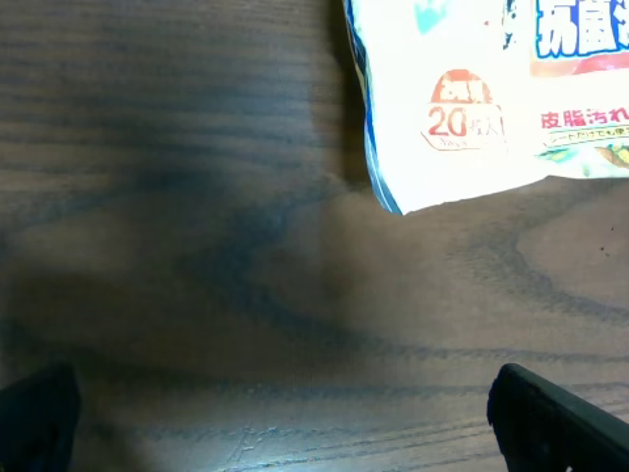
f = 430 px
From the viewpoint of this photo, the surface at x=509, y=68 is 15.8 cm away.
From where the picture was taken, the surface at x=185, y=331 is about 13.4 cm away.
From the viewpoint of this photo, the surface at x=375, y=321 is 15.4 cm away.
In terms of distance to the camera, between the surface at x=623, y=358 and the surface at x=129, y=340 the larger belongs to the surface at x=623, y=358.
The direct distance between the surface at x=185, y=331 and the surface at x=129, y=340 works out to 1.7 cm.
The estimated distance from the surface at x=375, y=321 to the surface at x=184, y=88 is 10.7 cm.
